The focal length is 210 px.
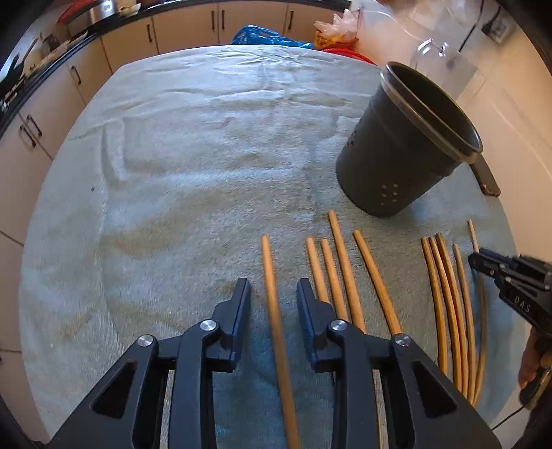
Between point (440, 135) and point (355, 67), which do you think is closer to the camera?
point (440, 135)

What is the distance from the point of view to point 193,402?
42 mm

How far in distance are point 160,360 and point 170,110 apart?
23.1cm

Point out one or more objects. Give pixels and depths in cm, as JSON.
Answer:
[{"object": "grey cloth", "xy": [172, 172], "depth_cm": 15.5}]

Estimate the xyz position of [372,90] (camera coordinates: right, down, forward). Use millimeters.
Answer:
(157, -222, 257)

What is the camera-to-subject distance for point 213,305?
0.122 meters

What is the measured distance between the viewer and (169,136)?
0.171m

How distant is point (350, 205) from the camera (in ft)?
0.532

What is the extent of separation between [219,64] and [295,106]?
154 millimetres

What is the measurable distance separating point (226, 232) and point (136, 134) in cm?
15.2

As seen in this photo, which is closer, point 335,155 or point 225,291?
point 225,291

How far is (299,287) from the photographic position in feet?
0.380

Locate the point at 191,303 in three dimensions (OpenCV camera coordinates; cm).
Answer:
(-5.1, 4.6, 12.0)

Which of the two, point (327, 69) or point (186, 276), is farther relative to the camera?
point (327, 69)

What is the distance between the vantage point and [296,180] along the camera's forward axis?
164 millimetres

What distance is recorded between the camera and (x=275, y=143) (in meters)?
0.178

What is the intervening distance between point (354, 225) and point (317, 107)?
14.8 cm

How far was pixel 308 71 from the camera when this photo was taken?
0.249m
